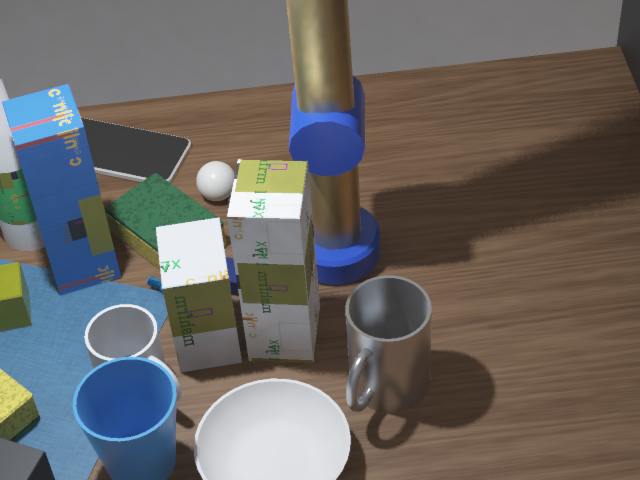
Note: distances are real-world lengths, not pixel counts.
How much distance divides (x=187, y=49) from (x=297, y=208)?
1518 mm

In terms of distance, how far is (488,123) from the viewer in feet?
4.972

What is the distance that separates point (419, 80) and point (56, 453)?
0.619 metres

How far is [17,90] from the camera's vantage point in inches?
100.83

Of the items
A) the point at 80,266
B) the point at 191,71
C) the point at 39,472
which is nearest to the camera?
the point at 39,472

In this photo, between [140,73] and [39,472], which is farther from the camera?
[140,73]

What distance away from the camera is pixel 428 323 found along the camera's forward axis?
3.920 feet

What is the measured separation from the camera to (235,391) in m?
1.240

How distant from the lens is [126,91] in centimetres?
254.2

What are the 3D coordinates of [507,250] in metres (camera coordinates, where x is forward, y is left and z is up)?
(1.384, -0.192, -0.011)

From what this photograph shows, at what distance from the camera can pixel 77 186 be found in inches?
50.38

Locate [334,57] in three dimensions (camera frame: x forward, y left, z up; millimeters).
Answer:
(1172, -13, 158)

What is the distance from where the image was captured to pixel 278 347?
128.4 cm

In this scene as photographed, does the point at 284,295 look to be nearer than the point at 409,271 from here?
Yes

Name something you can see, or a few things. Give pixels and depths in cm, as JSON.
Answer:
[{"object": "mug", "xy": [388, 361], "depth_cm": 119.8}, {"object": "phone", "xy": [134, 151], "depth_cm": 150.4}]

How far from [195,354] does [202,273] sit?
0.338ft

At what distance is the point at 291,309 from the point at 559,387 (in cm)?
26.2

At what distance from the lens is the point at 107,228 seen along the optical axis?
1331 mm
